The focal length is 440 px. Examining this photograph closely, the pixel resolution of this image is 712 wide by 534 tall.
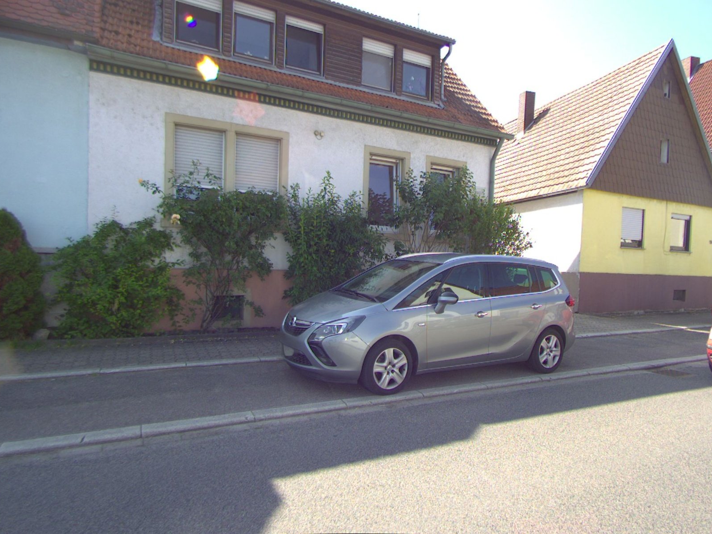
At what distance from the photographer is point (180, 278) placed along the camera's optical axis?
26.2 ft

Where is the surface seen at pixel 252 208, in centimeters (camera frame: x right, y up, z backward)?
(-195, 105, -829)

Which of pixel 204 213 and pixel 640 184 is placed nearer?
pixel 204 213

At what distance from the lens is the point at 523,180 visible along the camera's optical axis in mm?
15577

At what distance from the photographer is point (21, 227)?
7.01m

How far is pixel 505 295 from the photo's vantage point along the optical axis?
6.02 meters

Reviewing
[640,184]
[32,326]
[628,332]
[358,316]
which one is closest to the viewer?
[358,316]

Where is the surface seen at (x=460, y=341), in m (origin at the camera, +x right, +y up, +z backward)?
(1.34, -0.92, -5.59)

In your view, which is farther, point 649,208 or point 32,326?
point 649,208

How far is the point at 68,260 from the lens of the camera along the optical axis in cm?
690

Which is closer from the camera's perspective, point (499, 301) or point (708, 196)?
point (499, 301)

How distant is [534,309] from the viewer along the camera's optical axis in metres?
6.18

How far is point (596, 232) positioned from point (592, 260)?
2.70 ft

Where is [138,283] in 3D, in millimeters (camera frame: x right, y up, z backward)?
(-3652, -263, -7384)

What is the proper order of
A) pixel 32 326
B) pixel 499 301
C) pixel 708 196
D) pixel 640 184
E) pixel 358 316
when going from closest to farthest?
pixel 358 316, pixel 499 301, pixel 32 326, pixel 640 184, pixel 708 196

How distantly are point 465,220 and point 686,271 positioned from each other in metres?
10.2

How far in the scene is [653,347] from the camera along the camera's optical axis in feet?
27.1

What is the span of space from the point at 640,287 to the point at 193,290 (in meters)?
13.6

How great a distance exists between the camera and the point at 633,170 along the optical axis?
45.2 feet

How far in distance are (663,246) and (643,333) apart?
258 inches

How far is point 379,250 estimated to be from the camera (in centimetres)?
914

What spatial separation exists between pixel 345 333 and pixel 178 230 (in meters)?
4.44

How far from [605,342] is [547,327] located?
117 inches
